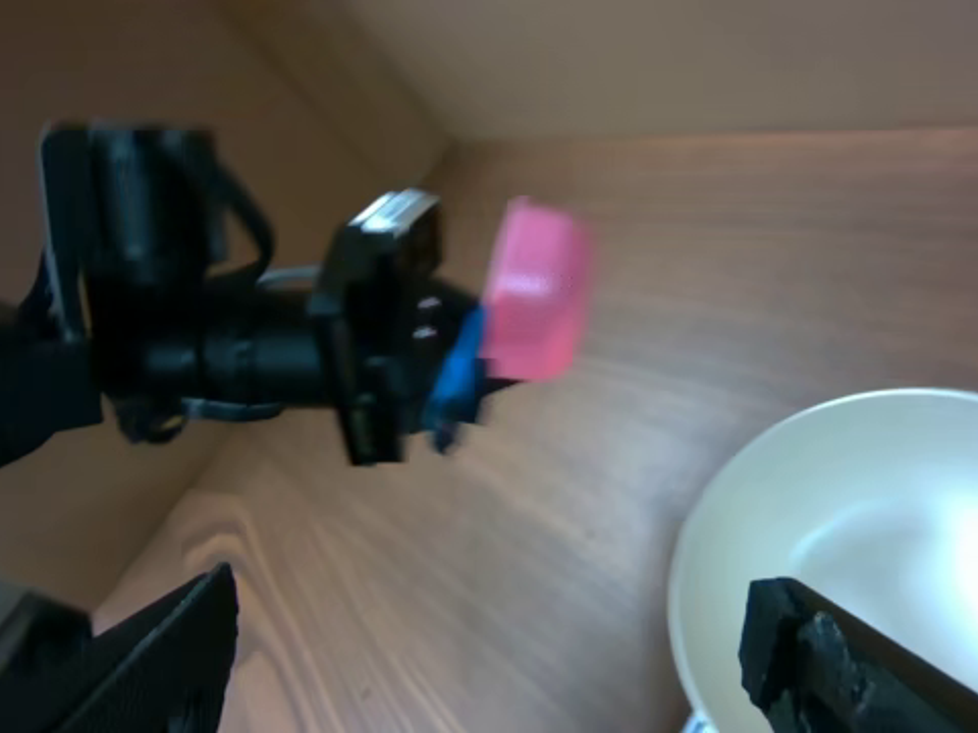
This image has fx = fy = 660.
the pink scoop horizontal side vs hand = right
jaw tip to the white bowl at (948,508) distance (cm) = 26.6
fingertips to the pink scoop along approach axis (cm) = 16.8
